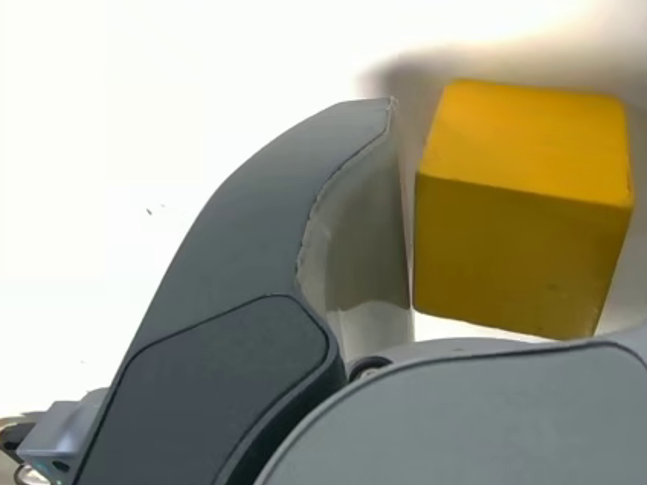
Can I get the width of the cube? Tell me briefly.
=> Approximately 39 mm.
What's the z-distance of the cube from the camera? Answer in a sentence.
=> It's about 110 mm away.
